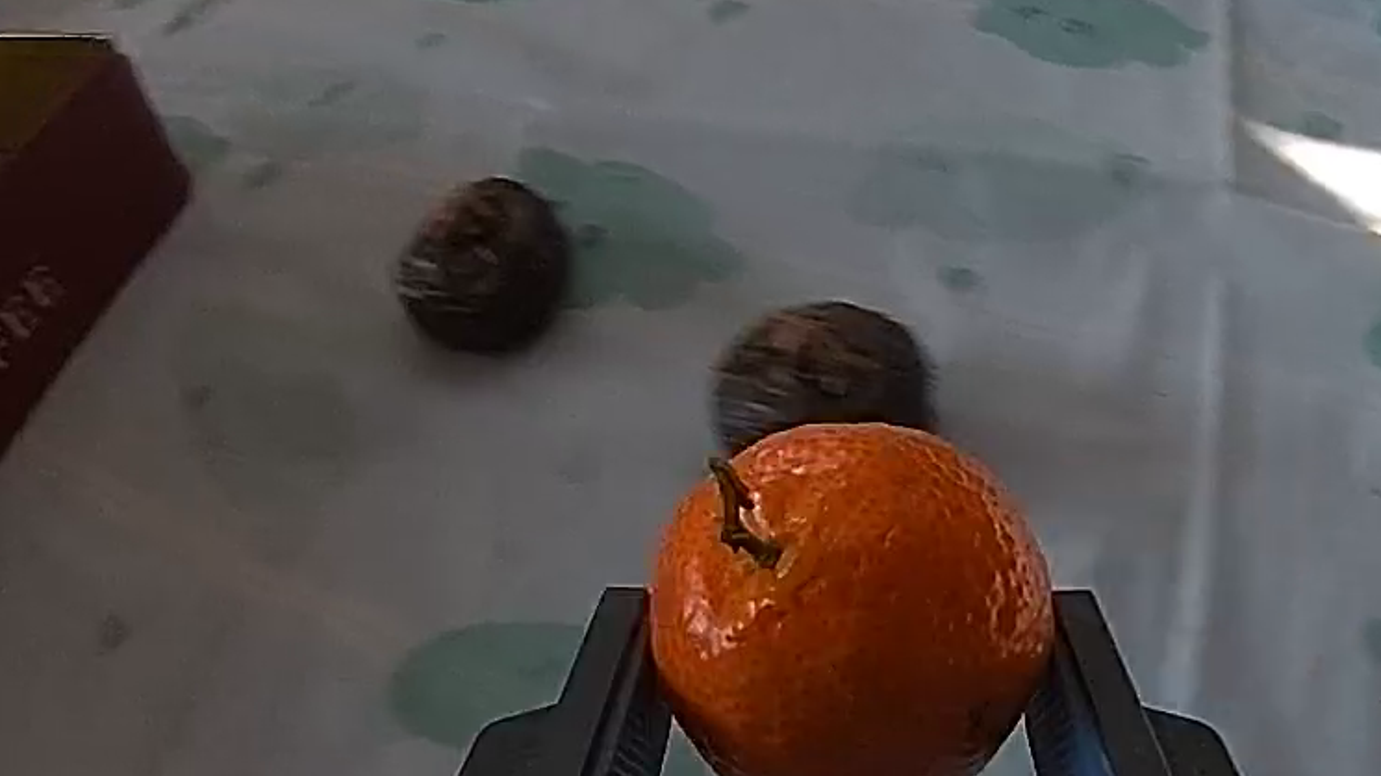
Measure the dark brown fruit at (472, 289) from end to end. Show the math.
Real span ~ 3.7 cm
Edge pixels: (432, 339), (543, 201)
Span in the image = sqrt((543 - 432)**2 + (339 - 201)**2) = 177 px
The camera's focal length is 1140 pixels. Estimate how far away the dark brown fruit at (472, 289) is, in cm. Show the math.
Distance = focal length * real span / span in the image = 1140 * 3.7 / 177 = 23.8 cm
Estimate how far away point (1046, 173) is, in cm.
26.0
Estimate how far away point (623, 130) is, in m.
0.281
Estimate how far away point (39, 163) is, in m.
0.224
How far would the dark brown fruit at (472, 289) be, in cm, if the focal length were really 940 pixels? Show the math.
Distance = focal length * real span / span in the image = 940 * 3.7 / 177 = 19.6 cm
